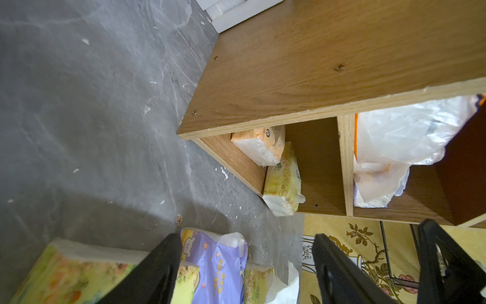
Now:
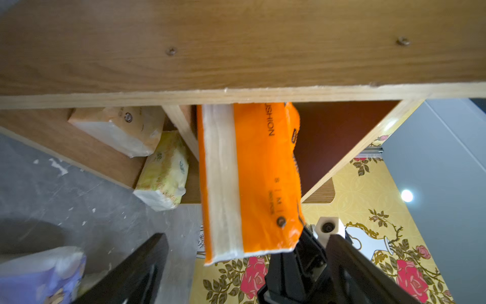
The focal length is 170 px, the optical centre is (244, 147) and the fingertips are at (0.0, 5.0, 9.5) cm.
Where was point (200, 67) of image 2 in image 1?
[380, 73]
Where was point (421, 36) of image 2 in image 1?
out of view
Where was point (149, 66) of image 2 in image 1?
[324, 85]
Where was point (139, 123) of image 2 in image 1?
[274, 137]
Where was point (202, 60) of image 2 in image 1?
[379, 66]
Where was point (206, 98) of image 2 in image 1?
[395, 101]
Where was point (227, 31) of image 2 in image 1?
[396, 31]
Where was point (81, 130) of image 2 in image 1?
[236, 146]
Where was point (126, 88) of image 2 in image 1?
[311, 106]
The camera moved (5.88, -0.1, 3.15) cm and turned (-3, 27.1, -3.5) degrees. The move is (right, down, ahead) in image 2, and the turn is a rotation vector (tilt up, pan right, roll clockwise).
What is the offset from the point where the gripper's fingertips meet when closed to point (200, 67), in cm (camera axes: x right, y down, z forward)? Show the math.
Same point in image 1: (380, 73)
Lens distortion: small
Without the rotation = (380, 73) rotated by (3, -27.1, 3.5) degrees = (284, 84)
Disparity in x = 284 − 200 = 84 px
Pixels from centre = 284 − 244 = 40 px
Depth = (focal length × move right − pixels from centre × move ahead) / disparity = (170 × 5.88 − 40 × 3.15) / 84 = (999.6 − 126) / 84 = 873.6 / 84 = 10.4 cm
Right of the camera ≈ -2.7 cm
Down from the camera ≈ -4.6 cm
From the fingertips = (right, down, depth) − fingertips = (-2.7, -4.6, 10.4) − (0.0, 5.0, 9.5) = (-2.7, -9.6, 0.9) cm
If I closed now, would that point be between the fingertips? no
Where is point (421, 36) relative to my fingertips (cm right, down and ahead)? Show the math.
Same point in image 1: out of view, so can't triangulate
Depth by eye ≈ 10.7 cm
Right of the camera ≈ 11.2 cm
Down from the camera ≈ -6.5 cm
From the fingertips = (right, down, depth) − fingertips = (11.2, -6.5, 10.7) − (0.0, 5.0, 9.5) = (11.2, -11.5, 1.2) cm
If I closed now, would that point be between the fingertips? no
